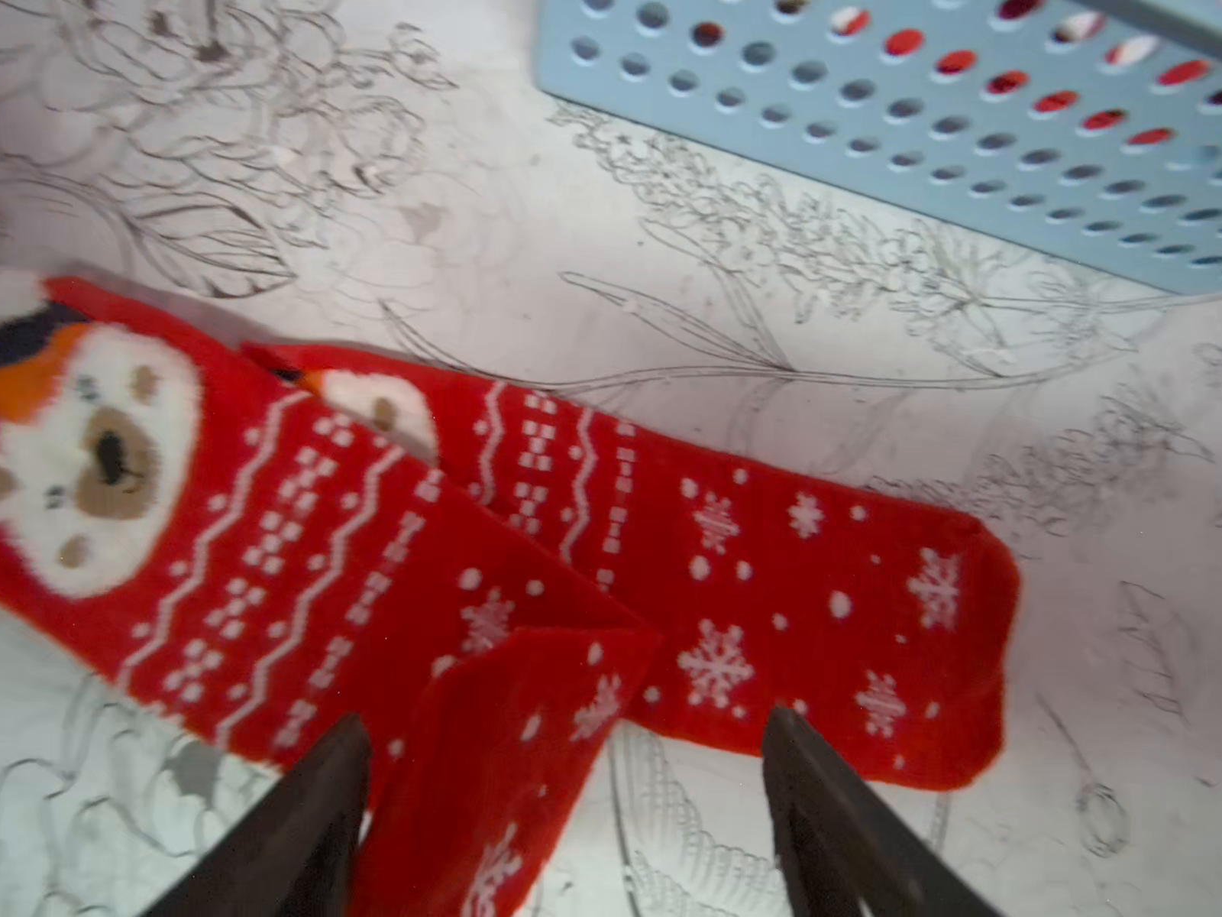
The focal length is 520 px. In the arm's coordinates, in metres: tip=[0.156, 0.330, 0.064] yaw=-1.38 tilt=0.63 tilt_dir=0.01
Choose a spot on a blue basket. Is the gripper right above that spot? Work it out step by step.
Blue basket: pixel (1107, 138)
Going straight down, the gripper lands at: (558, 709)
Gap right in the picture ≈ 0.147 m
Gap up in the picture ≈ 0.137 m
Picture right, in the arm's axes = (cos(yaw), sin(yaw)) = (cos(-1.38), sin(-1.38)) = (0.190, -0.982)
Picture up, in the arm's axes = (-sin(yaw), cos(yaw)) = (0.982, 0.190)
Move = gap right · picture right + gap up · picture up = 0.147 · (0.190, -0.982) + 0.137 · (0.982, 0.190) = (0.162, -0.118) m
Target = tip + move = (0.156, 0.330) + (0.162, -0.118) = (0.318, 0.212) m
Length of the move = √(0.162² + (-0.118)²) = 0.200 m
Lined up (within 0.02 m)? 0.200 ≥ 0.02, so no
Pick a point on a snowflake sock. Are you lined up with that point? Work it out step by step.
Snowflake sock: pixel (256, 565)
Going straight down, the gripper lands at: (558, 709)
Gap right in the picture ≈ -0.073 m
Gap up in the picture ≈ 0.028 m
Picture right, in the arm's axes = (cos(yaw), sin(yaw)) = (cos(-1.38), sin(-1.38)) = (0.190, -0.982)
Picture up, in the arm's axes = (-sin(yaw), cos(yaw)) = (0.982, 0.190)
Move = gap right · picture right + gap up · picture up = -0.073 · (0.190, -0.982) + 0.028 · (0.982, 0.190) = (0.014, 0.077) m
Target = tip + move = (0.156, 0.330) + (0.014, 0.077) = (0.170, 0.407) m
Length of the move = √(0.014² + 0.077²) = 0.078 m
Lined up (within 0.02 m)? 0.078 ≥ 0.02, so no
